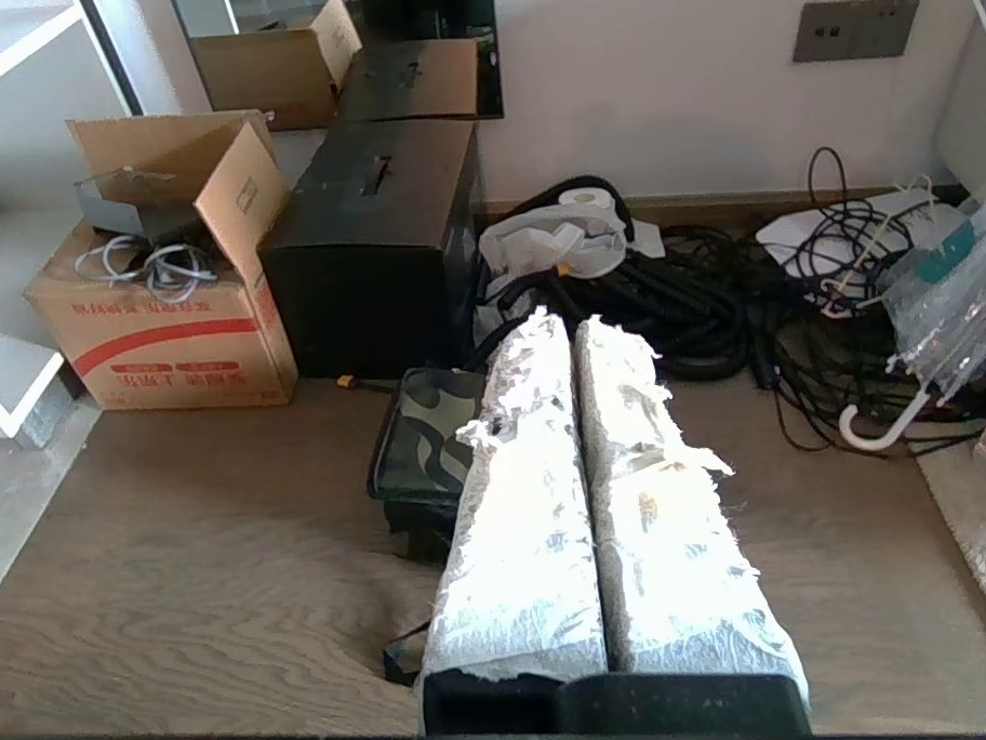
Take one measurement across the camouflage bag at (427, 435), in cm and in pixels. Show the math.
Real size ≈ 24.1 cm
Edge pixels: (399, 552), (444, 370)
Size in the image = sqrt((444 - 399)^2 + (552 - 370)^2) = 187 px
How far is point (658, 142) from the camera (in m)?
1.235
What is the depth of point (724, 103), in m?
1.182
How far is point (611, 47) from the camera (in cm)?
111.8
